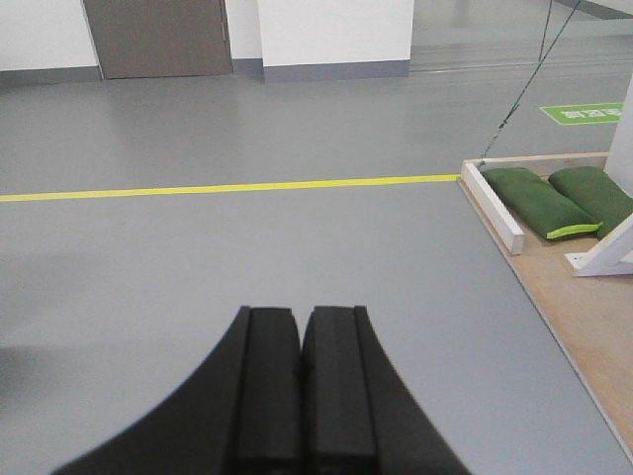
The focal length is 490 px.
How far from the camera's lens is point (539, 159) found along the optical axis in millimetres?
1926

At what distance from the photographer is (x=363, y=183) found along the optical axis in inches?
79.70

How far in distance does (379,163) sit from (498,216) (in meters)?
0.67

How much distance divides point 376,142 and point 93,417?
1693 mm

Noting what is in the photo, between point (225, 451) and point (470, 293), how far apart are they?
1.43m

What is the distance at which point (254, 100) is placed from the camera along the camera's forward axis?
2.98 metres

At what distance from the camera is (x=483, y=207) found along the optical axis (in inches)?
69.42

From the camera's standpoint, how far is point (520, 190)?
172.9cm

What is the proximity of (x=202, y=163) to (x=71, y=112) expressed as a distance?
48.06 inches

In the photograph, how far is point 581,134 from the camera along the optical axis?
2353 millimetres

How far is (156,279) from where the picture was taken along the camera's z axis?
1554 millimetres

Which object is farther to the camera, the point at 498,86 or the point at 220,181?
the point at 498,86

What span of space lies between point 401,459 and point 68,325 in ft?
4.92

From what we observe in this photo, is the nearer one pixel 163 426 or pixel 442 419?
pixel 163 426

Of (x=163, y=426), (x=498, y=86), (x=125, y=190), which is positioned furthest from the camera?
(x=498, y=86)

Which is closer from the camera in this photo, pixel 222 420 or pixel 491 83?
pixel 222 420

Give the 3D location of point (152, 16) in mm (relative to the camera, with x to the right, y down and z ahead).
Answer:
(-1013, -1320, 3292)

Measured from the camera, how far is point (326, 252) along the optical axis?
1627mm

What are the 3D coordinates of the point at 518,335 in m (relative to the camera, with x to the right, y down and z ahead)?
(0.555, 0.317, 1.275)

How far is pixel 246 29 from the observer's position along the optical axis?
3.34 m

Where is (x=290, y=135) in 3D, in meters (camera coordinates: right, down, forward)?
(-0.074, -0.405, 2.507)

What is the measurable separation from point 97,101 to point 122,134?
669 mm

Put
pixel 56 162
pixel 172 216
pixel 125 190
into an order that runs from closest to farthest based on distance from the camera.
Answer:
pixel 172 216, pixel 125 190, pixel 56 162
